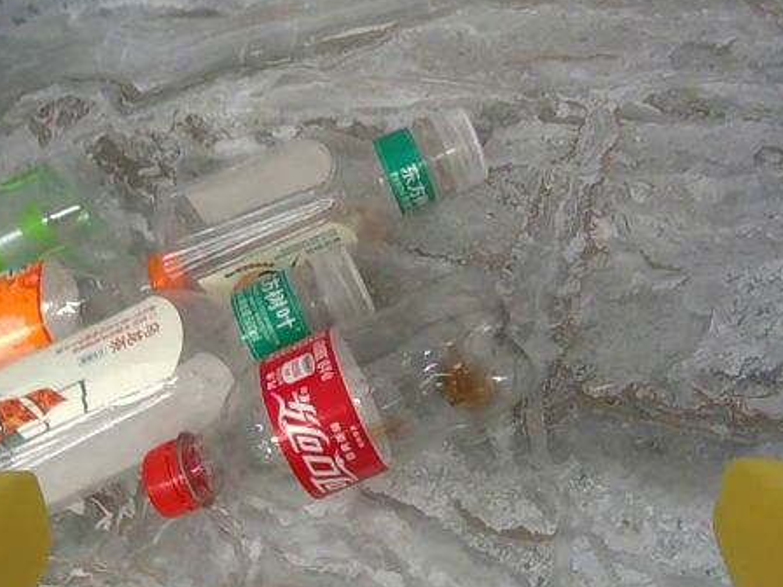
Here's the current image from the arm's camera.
> Once the picture is given a quarter turn to the left, is the bottle at (324,191) positioned lower or higher than the orange label at (0,308)? Answer in JSON.
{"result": "higher"}
> Imagine looking back at the camera from the far side of the scene. Would the bottle at (324,191) be on your left or right compared to the orange label at (0,308)? Answer in JSON.
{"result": "left"}
